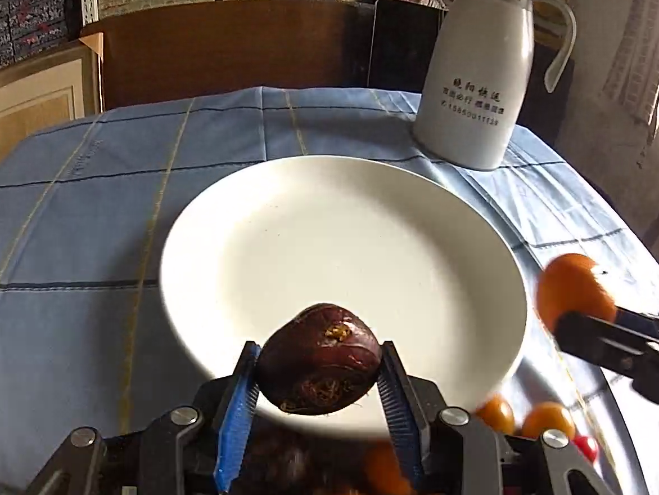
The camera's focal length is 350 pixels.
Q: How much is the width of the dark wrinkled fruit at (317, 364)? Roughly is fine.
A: 4 cm
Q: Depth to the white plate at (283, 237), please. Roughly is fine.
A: 28 cm
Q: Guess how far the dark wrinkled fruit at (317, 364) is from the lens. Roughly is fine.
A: 10 cm
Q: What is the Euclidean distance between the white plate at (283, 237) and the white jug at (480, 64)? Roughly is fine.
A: 32 cm
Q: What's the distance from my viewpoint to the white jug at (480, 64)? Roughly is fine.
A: 33 cm
